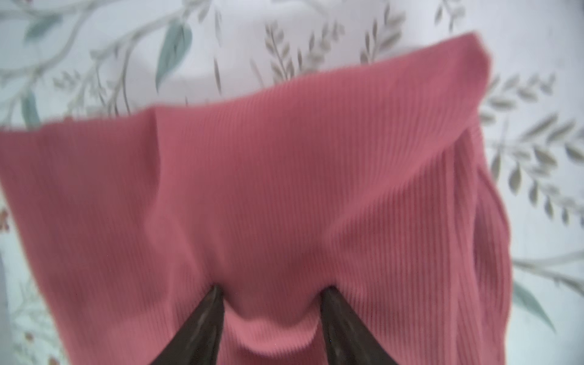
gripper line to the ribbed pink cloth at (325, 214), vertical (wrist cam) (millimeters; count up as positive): +38
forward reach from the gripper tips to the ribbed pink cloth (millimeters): 8
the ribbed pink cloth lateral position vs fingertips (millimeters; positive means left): -21
